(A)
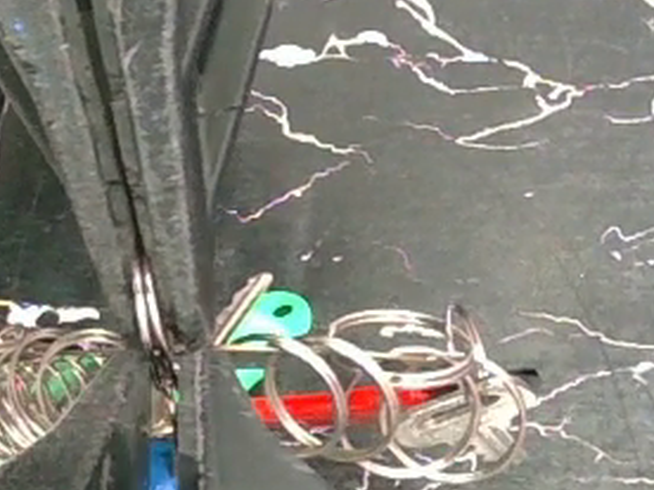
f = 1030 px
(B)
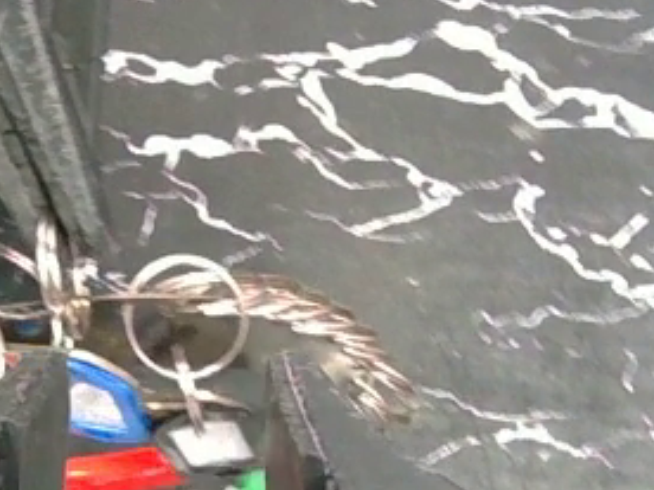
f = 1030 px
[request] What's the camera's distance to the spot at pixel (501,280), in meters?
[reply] 0.350
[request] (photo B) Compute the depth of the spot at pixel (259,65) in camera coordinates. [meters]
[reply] 0.384
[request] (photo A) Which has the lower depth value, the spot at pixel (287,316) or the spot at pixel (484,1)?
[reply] spot at pixel (287,316)
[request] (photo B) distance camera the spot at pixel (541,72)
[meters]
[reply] 0.395
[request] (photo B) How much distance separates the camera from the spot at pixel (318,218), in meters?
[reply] 0.355
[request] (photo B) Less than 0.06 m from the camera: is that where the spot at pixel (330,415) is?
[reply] No.
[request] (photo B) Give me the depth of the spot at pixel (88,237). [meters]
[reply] 0.171
